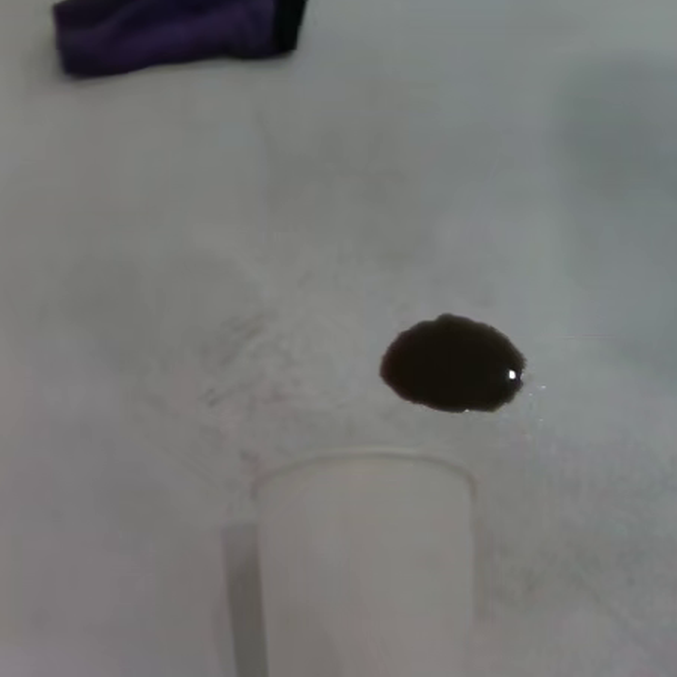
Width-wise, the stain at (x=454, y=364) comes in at 52 millimetres.
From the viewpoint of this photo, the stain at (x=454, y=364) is 368 millimetres away.
